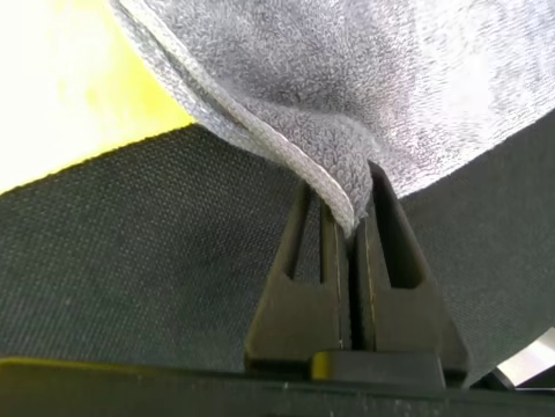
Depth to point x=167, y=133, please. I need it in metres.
0.119
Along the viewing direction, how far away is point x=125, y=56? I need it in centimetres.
10.5
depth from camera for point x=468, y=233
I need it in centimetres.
18.3
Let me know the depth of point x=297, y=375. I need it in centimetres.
7.1
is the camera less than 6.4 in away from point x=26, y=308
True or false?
true
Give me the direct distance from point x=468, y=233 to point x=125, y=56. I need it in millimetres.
168
